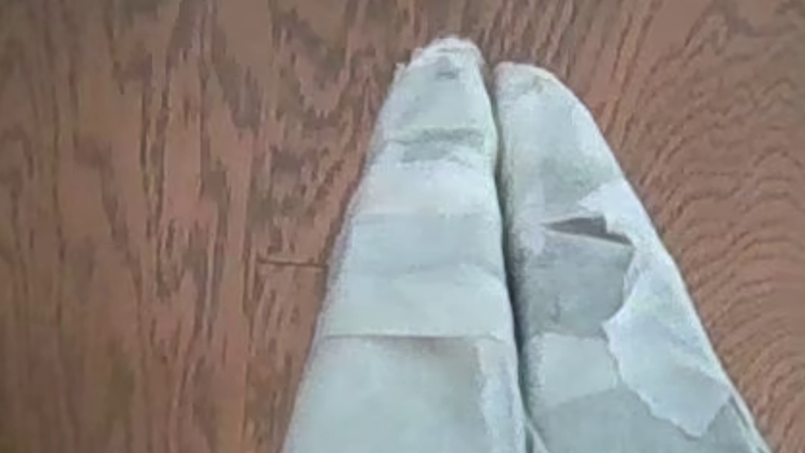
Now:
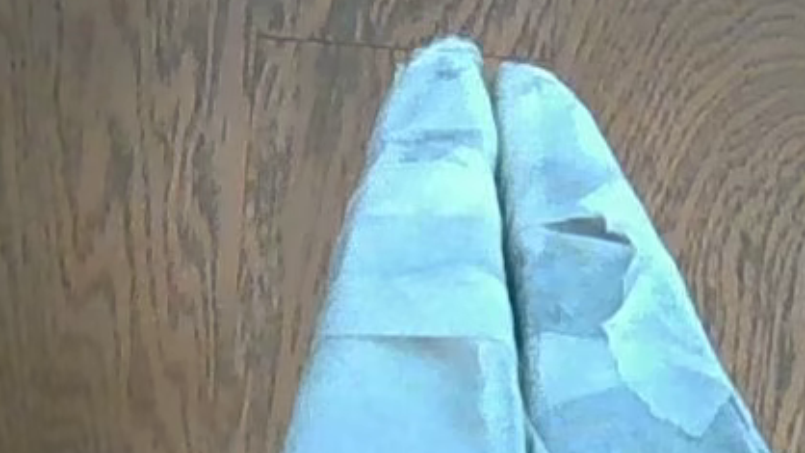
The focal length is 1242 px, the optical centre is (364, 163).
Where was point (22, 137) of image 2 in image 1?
[23, 359]
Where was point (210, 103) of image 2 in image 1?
[209, 325]
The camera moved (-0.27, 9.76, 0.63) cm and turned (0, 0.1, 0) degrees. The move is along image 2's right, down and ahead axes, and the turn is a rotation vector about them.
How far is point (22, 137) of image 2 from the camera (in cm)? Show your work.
Same point in image 1: (23, 359)
Lens distortion: small
Without the rotation = (23, 359) rotated by (0, -0.1, 0) degrees = (21, 359)
Parallax in y = 359 - 137 = 222 px
Pixels from centre = 359 - 163 = 196 px
Depth = (focal length · move down - pixels from centre · move ahead) / parallax = (1242 · 9.76 - 196 · 0.63) / 222 = (12121.92 - 123.48) / 222 = 11998.44 / 222 = 54.0 cm
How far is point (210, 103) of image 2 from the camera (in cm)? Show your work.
Same point in image 1: (209, 325)
Lens distortion: small
Without the rotation = (209, 325) rotated by (0, -0.1, 0) degrees = (207, 325)
Parallax in y = 325 - 103 = 222 px
Pixels from centre = 325 - 163 = 162 px
Depth = (focal length · move down - pixels from centre · move ahead) / parallax = (1242 · 9.76 - 162 · 0.63) / 222 = (12121.92 - 102.06) / 222 = 12019.86 / 222 = 54.1 cm
